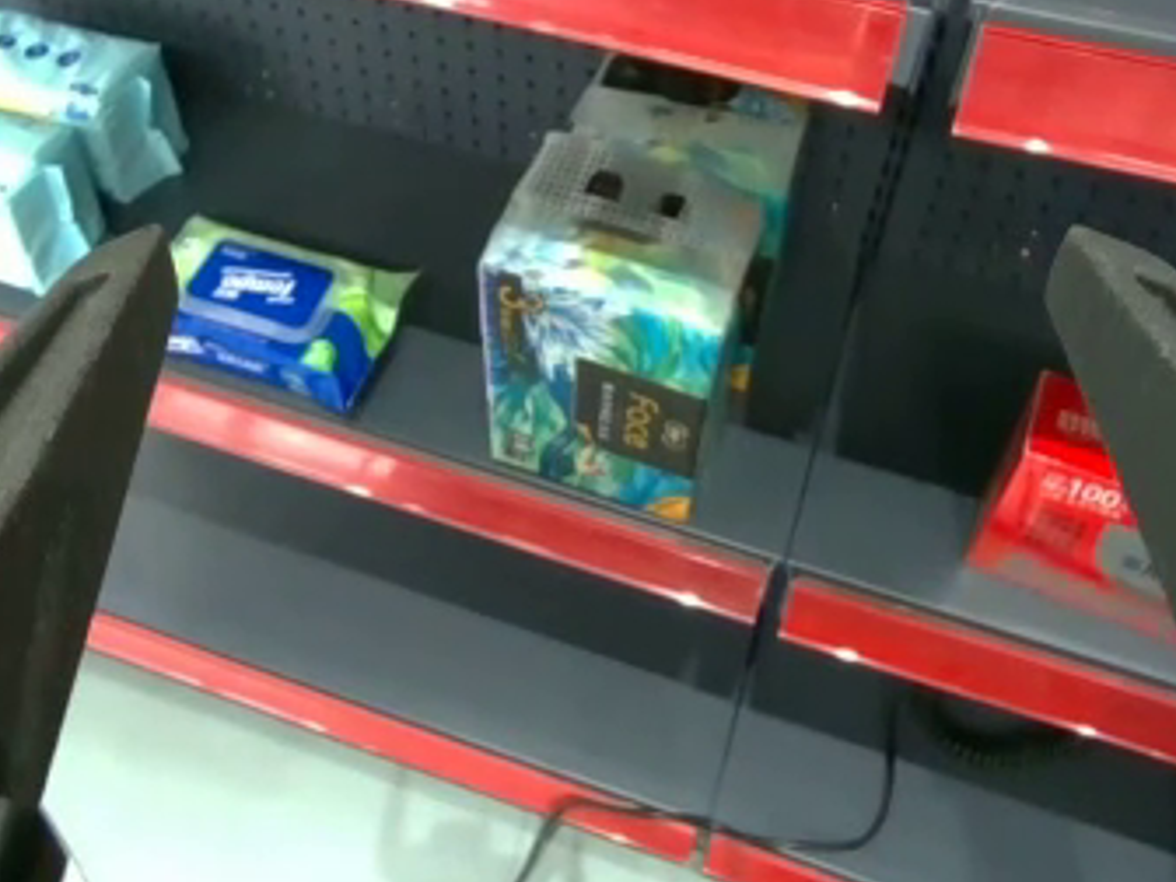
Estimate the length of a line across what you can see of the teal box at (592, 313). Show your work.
Physical size ≈ 13.6 cm
Edges: (479, 277), (726, 356)
Size in the image = √((726 - 479)² + (356 - 277)²) = 259 px
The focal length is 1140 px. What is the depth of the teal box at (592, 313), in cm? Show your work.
Depth = focal length · physical size / size in the image = 1140 · 13.6 / 259 = 59.9 cm
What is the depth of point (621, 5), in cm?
43.0
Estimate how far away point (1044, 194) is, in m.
0.777
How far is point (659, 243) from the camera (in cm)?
60.3
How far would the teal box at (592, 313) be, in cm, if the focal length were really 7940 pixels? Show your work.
Depth = focal length · physical size / size in the image = 7940 · 13.6 / 259 = 416.9 cm
